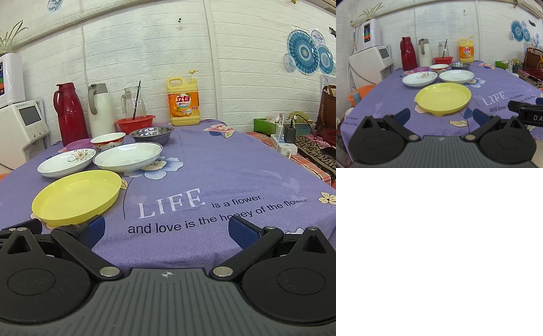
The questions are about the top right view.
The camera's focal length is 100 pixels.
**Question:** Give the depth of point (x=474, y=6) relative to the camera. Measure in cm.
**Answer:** ~75.9 cm

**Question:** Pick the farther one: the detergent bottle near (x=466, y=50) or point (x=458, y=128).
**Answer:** the detergent bottle near (x=466, y=50)

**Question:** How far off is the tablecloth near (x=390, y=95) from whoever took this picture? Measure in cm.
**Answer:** ~37.1 cm

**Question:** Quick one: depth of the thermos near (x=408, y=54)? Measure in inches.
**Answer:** ~30.2 in

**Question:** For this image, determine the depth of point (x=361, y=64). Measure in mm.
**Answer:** ~648 mm

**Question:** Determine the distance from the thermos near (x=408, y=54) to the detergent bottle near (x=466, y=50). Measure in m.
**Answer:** ~0.532 m

